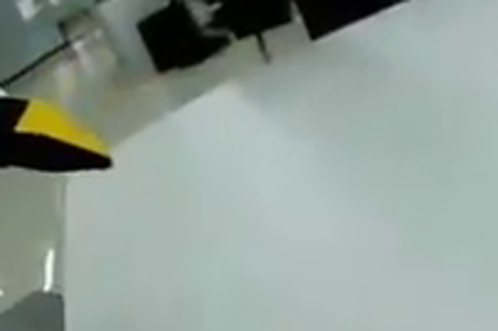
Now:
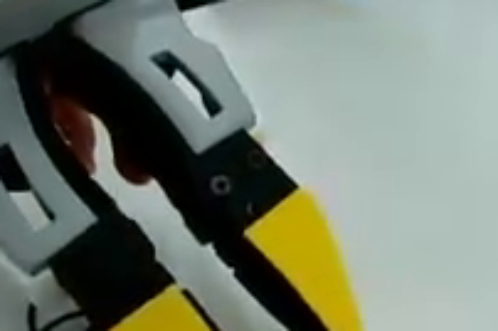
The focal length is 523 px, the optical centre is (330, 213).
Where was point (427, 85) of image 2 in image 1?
[467, 132]
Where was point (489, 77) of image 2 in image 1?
out of view
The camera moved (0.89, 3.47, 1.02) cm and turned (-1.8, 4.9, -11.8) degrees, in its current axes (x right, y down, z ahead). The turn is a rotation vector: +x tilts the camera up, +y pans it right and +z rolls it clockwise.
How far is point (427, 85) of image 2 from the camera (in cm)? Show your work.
Match in image 1: (467, 132)
Lens distortion: too large to triangulate
Estimated depth: about 31.4 cm
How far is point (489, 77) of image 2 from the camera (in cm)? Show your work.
Match in image 1: out of view, so can't triangulate
Estimated depth: about 31.9 cm
